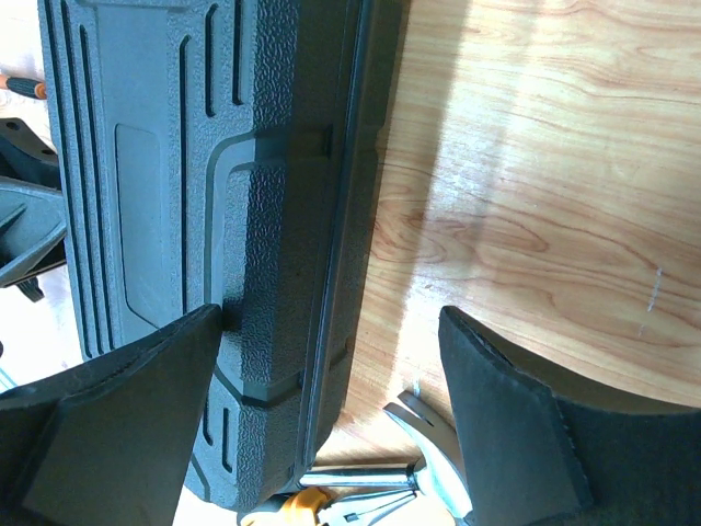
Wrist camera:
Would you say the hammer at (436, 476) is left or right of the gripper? right
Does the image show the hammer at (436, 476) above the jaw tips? no
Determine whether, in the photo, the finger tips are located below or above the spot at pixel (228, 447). above
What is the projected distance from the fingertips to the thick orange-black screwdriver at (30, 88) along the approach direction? approximately 220 mm
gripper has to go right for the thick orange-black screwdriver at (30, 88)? no
